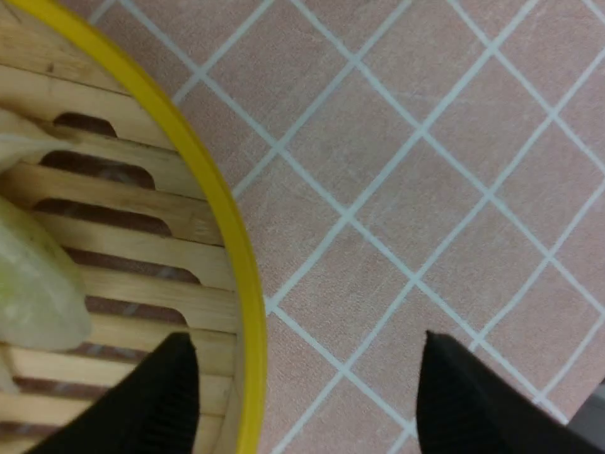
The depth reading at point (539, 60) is 0.234 meters.
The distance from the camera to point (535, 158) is 0.236 meters.
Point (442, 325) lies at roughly 0.230 meters from the camera.
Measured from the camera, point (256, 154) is 0.208 meters away.
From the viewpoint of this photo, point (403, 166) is 0.223 meters away.
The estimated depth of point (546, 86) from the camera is 0.235 meters.
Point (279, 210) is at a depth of 0.212 meters.
